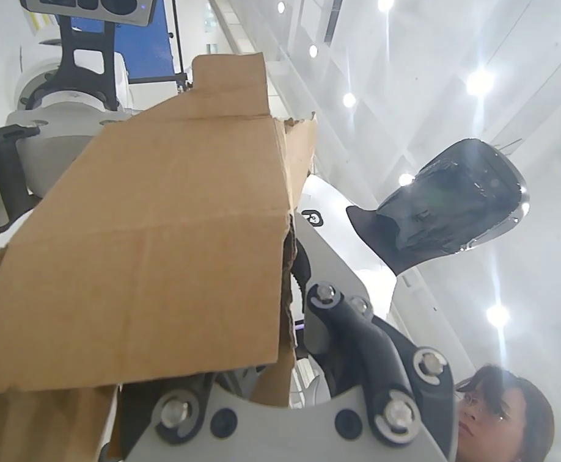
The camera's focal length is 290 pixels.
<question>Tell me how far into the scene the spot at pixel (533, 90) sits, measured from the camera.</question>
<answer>3105 mm</answer>
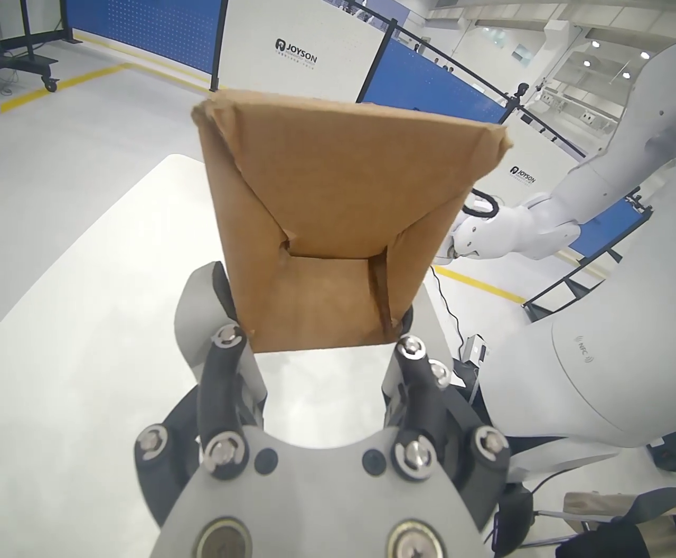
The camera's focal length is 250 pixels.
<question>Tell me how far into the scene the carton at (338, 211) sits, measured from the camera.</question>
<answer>80 mm</answer>
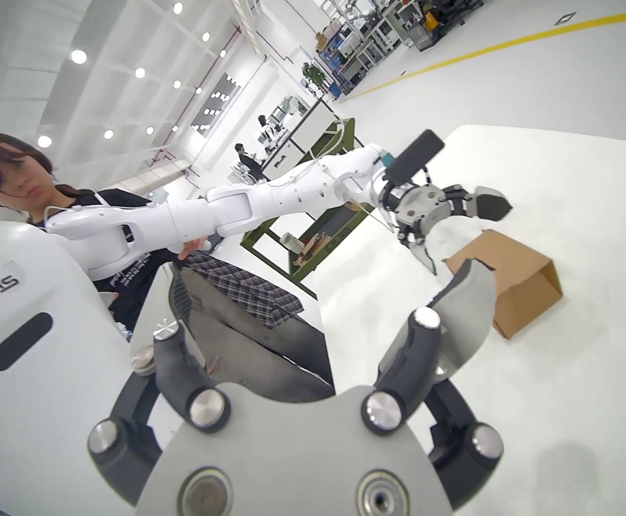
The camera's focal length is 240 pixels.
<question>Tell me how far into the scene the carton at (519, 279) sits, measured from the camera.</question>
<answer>243 mm</answer>
